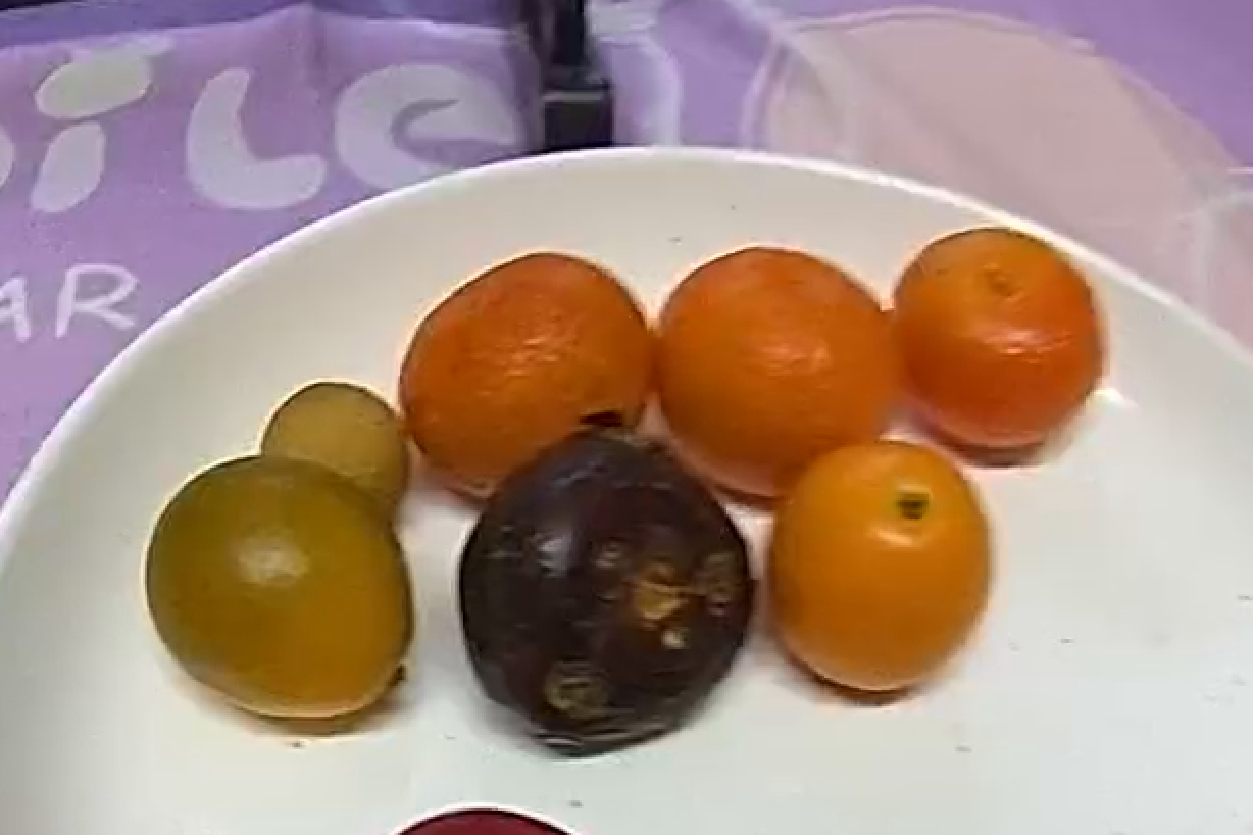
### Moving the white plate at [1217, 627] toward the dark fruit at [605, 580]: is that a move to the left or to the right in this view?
Left

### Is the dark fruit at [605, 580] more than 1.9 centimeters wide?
Yes

